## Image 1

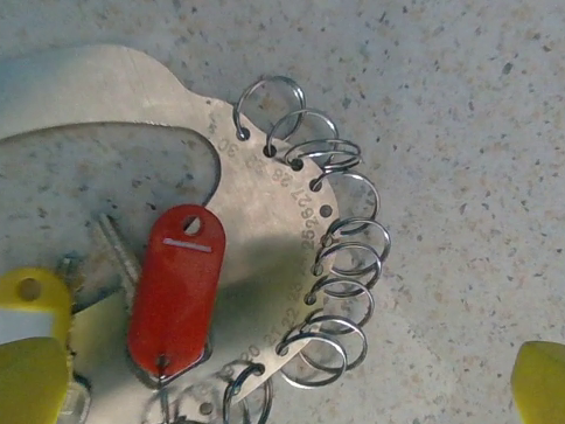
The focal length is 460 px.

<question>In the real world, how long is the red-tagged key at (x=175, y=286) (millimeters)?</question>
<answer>52 mm</answer>
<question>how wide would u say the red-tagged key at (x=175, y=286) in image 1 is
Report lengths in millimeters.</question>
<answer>23 mm</answer>
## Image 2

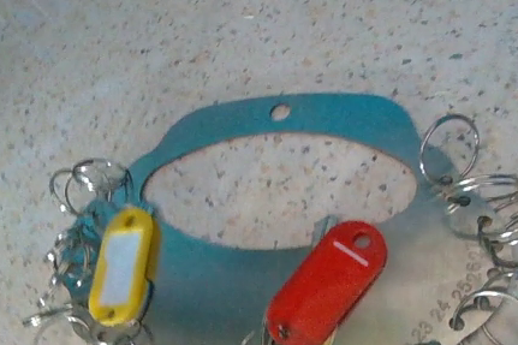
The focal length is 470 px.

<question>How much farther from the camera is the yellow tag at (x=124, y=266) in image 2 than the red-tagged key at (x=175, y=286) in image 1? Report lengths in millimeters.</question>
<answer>54 mm</answer>
